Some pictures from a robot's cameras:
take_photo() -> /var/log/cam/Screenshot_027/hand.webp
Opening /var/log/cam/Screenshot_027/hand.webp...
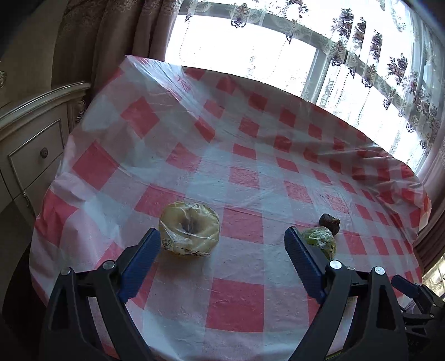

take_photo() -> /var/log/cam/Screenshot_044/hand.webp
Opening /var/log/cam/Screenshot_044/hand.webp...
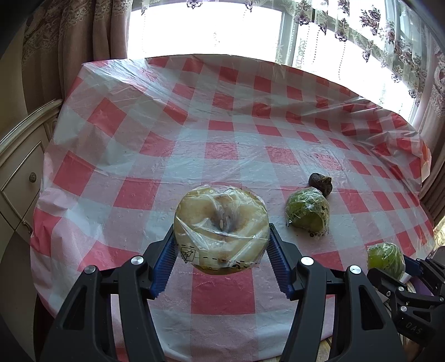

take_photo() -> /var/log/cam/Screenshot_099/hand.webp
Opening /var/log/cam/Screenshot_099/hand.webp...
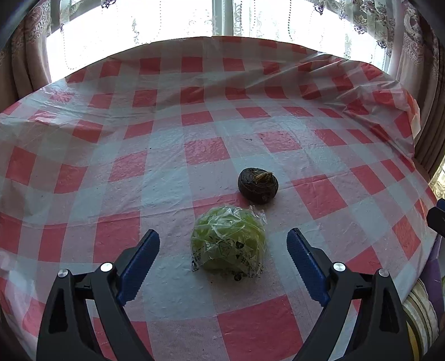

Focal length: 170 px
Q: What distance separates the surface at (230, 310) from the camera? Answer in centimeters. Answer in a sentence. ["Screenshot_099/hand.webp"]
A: Judging by eye, the surface at (230, 310) is 10 cm from the camera.
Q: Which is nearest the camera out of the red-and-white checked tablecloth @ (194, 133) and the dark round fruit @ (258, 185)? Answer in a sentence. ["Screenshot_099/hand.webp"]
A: Between the red-and-white checked tablecloth @ (194, 133) and the dark round fruit @ (258, 185), the one closer to the camera is the dark round fruit.
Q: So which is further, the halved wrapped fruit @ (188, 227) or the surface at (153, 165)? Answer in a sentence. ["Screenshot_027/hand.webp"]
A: Between the halved wrapped fruit @ (188, 227) and the surface at (153, 165), the greater distance from the camera belongs to the surface at (153, 165).
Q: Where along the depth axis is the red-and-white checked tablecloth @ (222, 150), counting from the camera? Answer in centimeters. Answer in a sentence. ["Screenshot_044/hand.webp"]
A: The camera is separated from the red-and-white checked tablecloth @ (222, 150) by 30 cm.
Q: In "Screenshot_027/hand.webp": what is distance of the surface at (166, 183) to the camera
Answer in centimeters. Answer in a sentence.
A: The z-distance from the camera to the surface at (166, 183) is 25 cm.
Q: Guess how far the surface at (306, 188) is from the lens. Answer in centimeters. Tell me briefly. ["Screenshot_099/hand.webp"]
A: The surface at (306, 188) is at a depth of 19 cm.
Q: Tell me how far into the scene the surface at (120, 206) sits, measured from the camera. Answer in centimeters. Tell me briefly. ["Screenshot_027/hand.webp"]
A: The surface at (120, 206) sits 19 cm from the camera.
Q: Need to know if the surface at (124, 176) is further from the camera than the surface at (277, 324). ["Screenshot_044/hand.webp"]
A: Yep
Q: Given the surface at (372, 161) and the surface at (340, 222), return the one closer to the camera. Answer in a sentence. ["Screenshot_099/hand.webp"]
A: Between the surface at (372, 161) and the surface at (340, 222), the lens is nearest to the surface at (340, 222).
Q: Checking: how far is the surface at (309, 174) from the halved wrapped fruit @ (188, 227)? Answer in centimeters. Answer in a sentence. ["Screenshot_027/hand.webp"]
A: distance from the surface at (309, 174) to the halved wrapped fruit @ (188, 227) is roughly 36 cm
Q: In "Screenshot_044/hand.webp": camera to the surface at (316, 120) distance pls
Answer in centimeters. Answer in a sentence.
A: In camera coordinates, the surface at (316, 120) has a depth of 49 cm.
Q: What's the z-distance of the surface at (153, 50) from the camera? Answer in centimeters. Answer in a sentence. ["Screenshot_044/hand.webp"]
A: The camera sees the surface at (153, 50) at a depth of 47 cm.
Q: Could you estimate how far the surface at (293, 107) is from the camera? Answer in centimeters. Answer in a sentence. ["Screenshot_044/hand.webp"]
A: The z-distance from the camera to the surface at (293, 107) is 48 cm.
